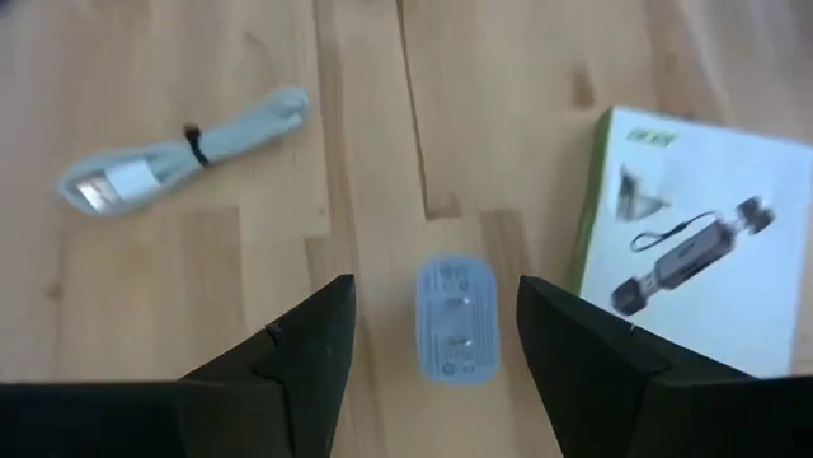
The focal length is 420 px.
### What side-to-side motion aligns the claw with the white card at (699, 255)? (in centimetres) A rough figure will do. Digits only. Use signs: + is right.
+11

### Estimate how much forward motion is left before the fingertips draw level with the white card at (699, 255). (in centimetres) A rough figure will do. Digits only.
6

